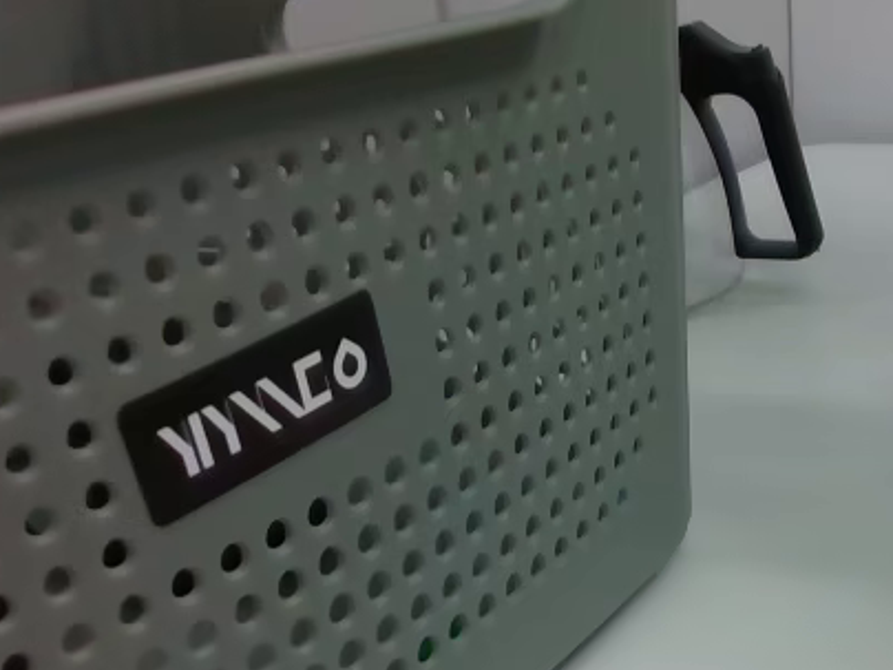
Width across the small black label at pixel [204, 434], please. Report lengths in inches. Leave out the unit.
0.8

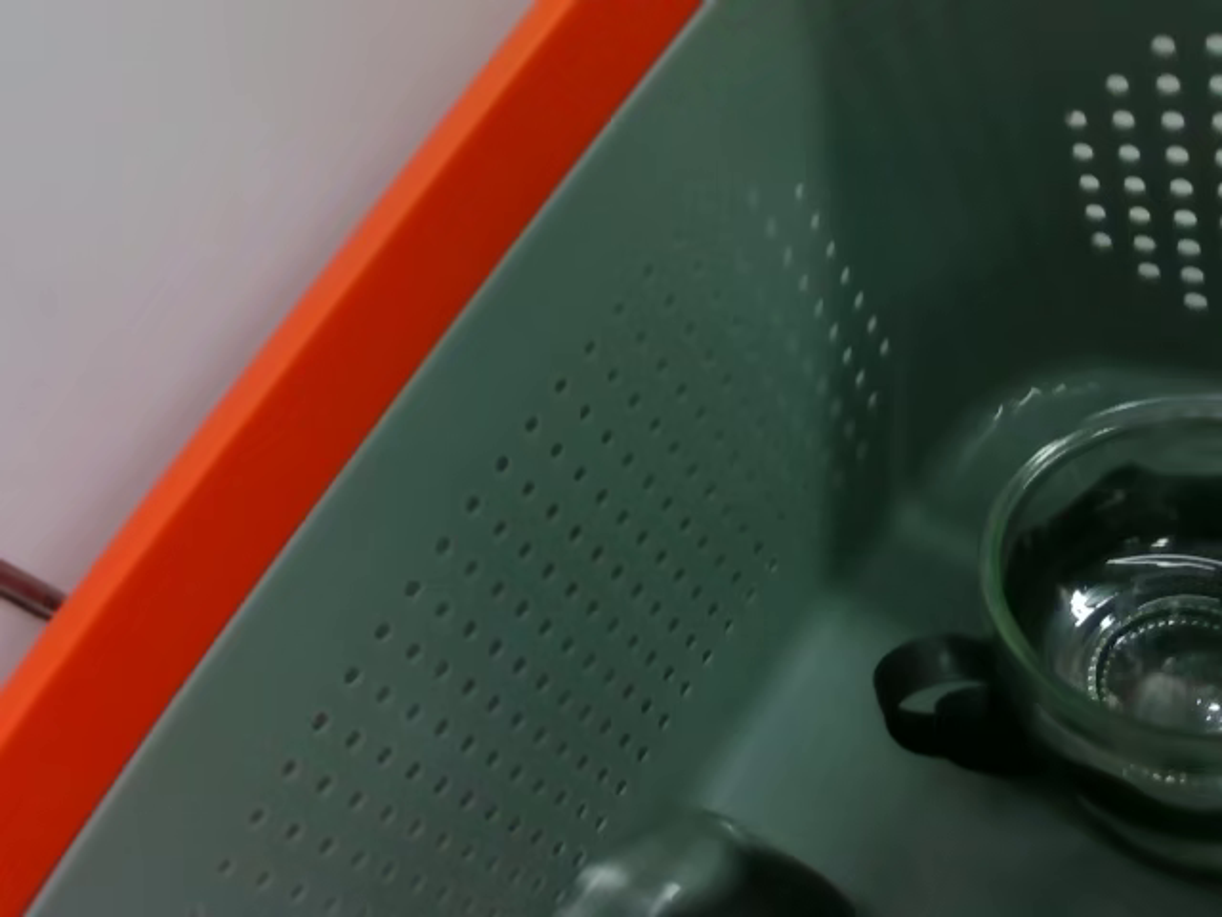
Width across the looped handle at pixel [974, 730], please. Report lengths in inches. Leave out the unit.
1.0

